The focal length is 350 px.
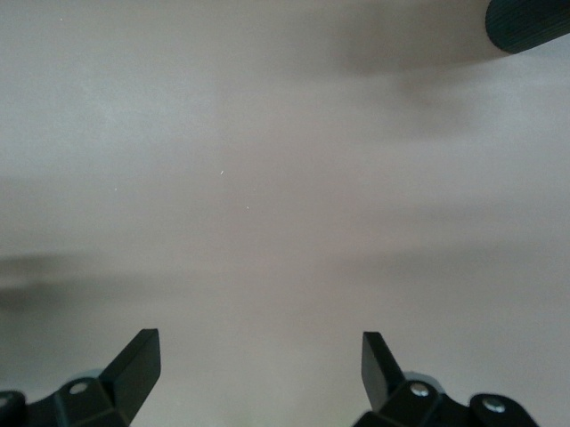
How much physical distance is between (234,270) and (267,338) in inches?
5.30

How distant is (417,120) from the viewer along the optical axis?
1.716ft

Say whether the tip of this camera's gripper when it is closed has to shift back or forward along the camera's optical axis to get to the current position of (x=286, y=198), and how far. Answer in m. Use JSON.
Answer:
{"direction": "forward", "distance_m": 0.384}

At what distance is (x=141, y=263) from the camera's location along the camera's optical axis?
57.0 cm

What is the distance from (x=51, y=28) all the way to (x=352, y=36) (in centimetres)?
44.0

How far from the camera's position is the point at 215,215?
55.3 cm

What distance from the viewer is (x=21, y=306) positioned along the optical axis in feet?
1.923

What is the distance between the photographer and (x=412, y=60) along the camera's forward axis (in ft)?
1.661

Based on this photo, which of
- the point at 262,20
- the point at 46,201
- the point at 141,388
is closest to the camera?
the point at 141,388

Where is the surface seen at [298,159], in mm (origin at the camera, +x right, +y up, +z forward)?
(18, 86, 536)

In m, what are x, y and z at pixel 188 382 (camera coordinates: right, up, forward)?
(-0.177, -0.300, 0.614)

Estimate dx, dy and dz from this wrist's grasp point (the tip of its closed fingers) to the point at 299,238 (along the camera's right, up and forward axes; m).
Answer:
(0.031, 0.021, 0.397)

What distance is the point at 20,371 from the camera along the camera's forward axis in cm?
61.1

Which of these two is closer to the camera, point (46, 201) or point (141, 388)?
point (141, 388)

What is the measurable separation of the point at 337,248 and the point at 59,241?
457 millimetres

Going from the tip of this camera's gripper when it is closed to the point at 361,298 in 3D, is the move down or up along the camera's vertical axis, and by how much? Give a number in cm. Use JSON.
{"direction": "down", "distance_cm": 8.1}

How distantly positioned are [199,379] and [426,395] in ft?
1.966

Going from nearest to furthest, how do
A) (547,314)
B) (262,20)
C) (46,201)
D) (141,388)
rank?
(141,388) → (262,20) → (46,201) → (547,314)

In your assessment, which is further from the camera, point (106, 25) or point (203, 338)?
point (203, 338)

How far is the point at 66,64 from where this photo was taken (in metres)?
0.509

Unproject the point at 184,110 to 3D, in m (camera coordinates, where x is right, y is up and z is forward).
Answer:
(-0.155, 0.158, 0.521)

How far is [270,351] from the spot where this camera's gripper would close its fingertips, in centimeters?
47.3

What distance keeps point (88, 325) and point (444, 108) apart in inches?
27.02

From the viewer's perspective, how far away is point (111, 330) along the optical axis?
1.950 ft

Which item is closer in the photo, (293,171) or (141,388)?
(141,388)

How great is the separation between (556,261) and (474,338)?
7.29 inches

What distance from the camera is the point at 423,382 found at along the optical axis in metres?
0.109
